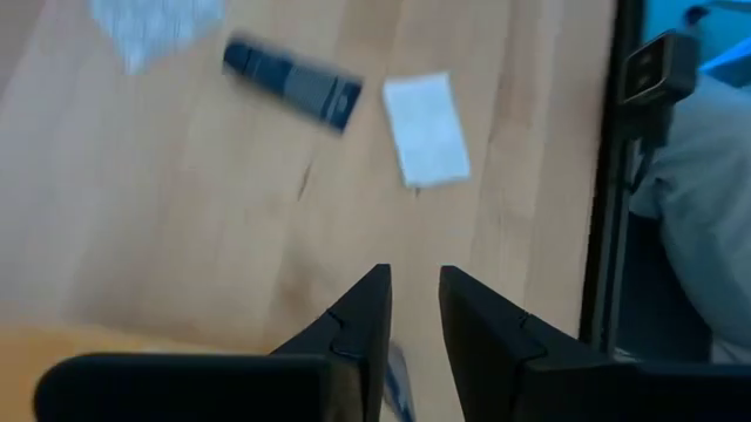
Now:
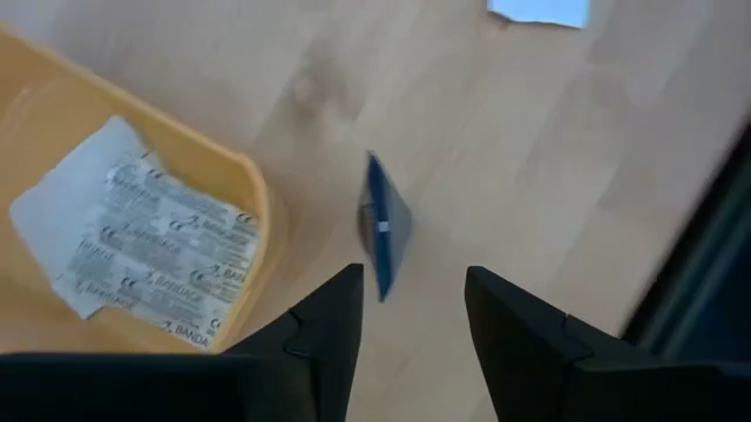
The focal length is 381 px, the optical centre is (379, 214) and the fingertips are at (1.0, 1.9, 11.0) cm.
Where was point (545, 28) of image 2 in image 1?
[445, 185]
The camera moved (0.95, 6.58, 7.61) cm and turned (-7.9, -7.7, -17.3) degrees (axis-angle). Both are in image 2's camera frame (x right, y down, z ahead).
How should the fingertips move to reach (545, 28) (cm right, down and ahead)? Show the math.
In image 1: (445, 185)
Lens distortion: small
With the camera's turn undone = (445, 185) rotated by (7.9, 7.7, 17.3) degrees = (514, 160)
Parallax in y = 160 - 28 = 132 px
Pixels from centre = 160 - 214 = -54 px
Depth = (focal length · move down - pixels from centre · move ahead) / parallax = (381 · 6.58 - (-54) · 7.61) / 132 = (2506.98 - (-410.94)) / 132 = 2917.92 / 132 = 22.1 cm
Right of the camera = (x - centre x) · depth / focal length = (545 - 379) · 22.1 / 381 = 9.6 cm
Down from the camera = (y - centre y) · depth / focal length = (28 - 214) · 22.1 / 381 = -10.8 cm
From the fingertips = (right, down, depth) - fingertips = (9.6, -10.8, 22.1) - (1.0, 1.9, 11.0) = (8.6, -12.7, 11.1) cm
Between the fingers? no
